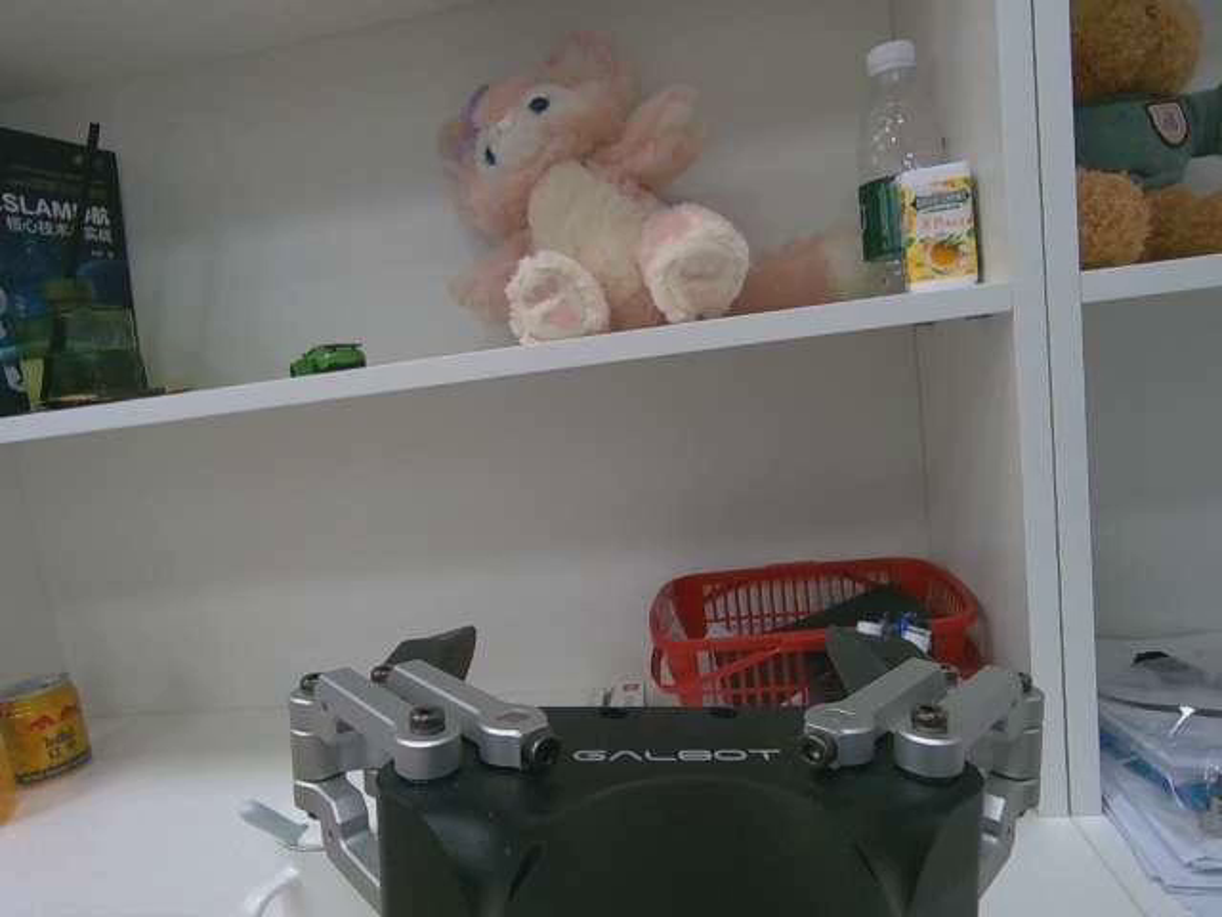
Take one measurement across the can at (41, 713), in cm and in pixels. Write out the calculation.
Physical size ≈ 9.4 cm
Edge pixels: (31, 680), (59, 774)
Size in pixels = √((59 - 31)² + (774 - 680)²) = 98 px
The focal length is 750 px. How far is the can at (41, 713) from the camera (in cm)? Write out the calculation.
Depth = focal length × physical size / size in pixels = 750 × 9.4 / 98 = 71.9 cm
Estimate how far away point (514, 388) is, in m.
0.736
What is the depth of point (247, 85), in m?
0.726
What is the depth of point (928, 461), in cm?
67.4
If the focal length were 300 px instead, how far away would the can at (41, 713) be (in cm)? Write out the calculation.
Depth = focal length × physical size / size in pixels = 300 × 9.4 / 98 = 28.8 cm
